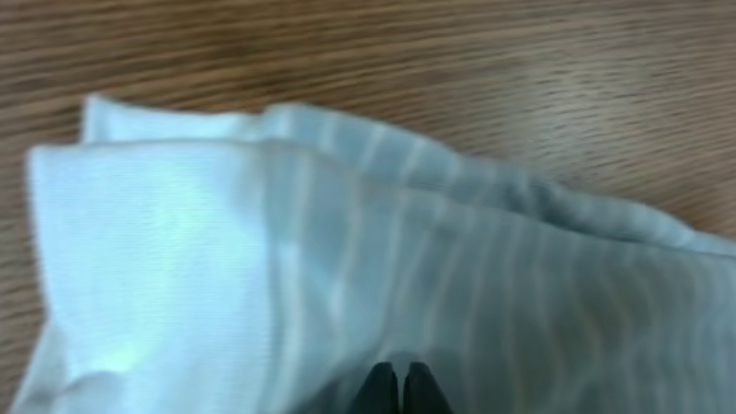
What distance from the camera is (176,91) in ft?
0.334

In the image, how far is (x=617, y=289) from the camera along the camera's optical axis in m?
0.136

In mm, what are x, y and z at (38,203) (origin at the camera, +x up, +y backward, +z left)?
(1, -92, 59)

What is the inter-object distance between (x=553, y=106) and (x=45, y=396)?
0.135 meters

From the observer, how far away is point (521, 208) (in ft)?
0.422

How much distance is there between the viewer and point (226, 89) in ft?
0.344

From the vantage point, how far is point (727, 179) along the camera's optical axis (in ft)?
0.529

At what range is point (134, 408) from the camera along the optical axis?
0.313 feet

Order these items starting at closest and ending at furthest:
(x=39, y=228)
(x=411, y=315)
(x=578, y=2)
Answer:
(x=39, y=228)
(x=411, y=315)
(x=578, y=2)

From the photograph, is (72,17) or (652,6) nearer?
(72,17)

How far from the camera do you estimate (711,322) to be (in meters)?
0.148

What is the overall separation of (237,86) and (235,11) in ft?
0.052

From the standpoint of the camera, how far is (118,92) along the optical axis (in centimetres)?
9.8

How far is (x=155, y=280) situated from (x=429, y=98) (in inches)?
2.89

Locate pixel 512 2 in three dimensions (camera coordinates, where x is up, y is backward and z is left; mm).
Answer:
(55, -129, -39)

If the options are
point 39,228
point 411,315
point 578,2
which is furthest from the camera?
point 578,2

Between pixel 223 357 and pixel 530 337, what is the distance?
78 millimetres

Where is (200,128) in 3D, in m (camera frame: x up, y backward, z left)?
(0.016, -0.101, 0.033)

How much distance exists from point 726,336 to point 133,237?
17.7 cm

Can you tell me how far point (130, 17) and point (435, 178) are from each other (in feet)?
0.238

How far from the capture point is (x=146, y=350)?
96 millimetres

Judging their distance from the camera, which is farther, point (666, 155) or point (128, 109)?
point (666, 155)
